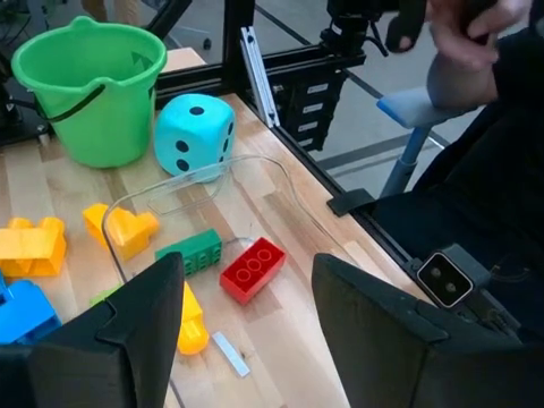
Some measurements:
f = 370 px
1. From the image, estimate how long the small red plastic brick really is. Tell me briefly.
It measures roughly 6.8 centimetres.
2. 2 centimetres wide hole, the small red plastic brick pass or not
no
3. distance from camera to the small red plastic brick? Tell me briefly.
I'd say 35.1 centimetres.
